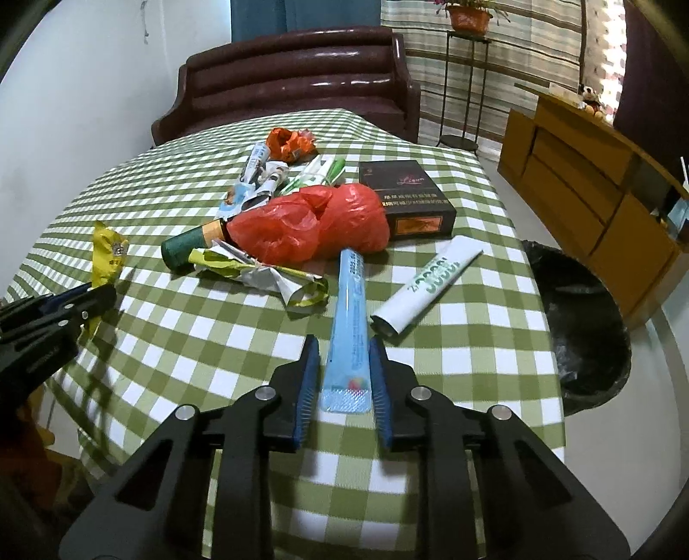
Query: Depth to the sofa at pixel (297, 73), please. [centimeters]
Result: Around 158.9 cm
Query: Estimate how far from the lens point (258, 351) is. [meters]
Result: Around 0.130 m
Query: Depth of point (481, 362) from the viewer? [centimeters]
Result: Around 11.4 cm
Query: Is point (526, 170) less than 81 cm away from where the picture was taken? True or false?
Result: False
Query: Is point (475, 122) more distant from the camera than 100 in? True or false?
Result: False
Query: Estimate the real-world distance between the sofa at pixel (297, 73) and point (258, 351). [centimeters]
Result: Around 220.4 cm
